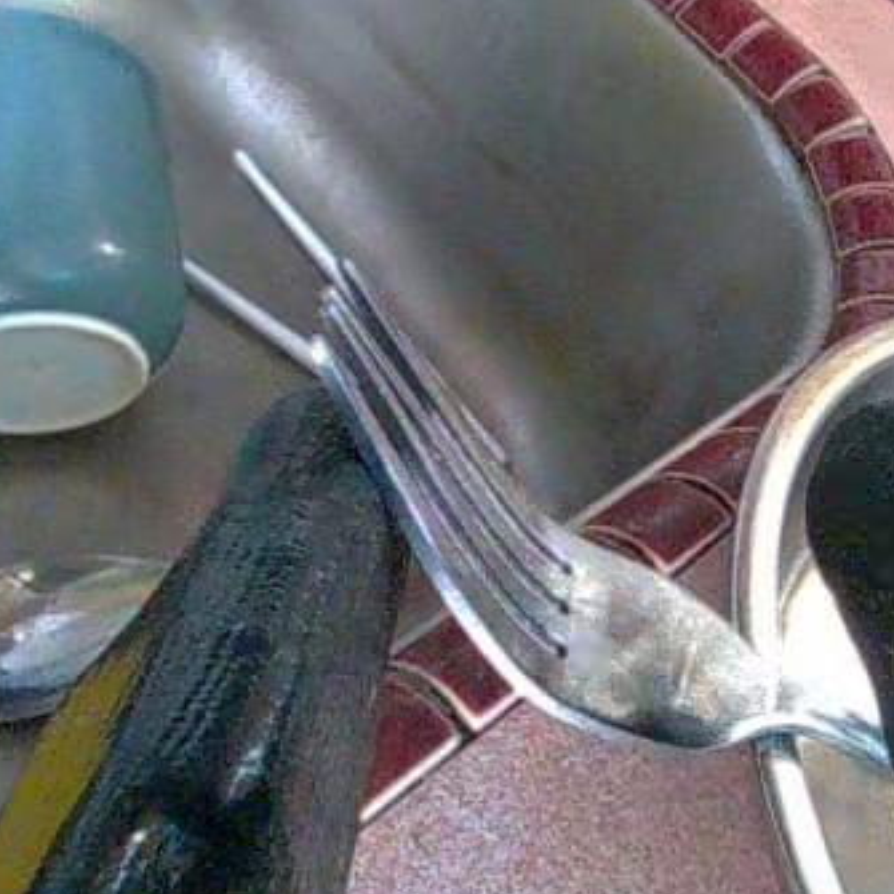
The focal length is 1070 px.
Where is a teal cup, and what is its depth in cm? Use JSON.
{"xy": [25, 294], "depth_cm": 25.8}
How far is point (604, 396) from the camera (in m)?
0.333
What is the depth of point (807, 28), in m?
0.288
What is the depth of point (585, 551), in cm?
10.8
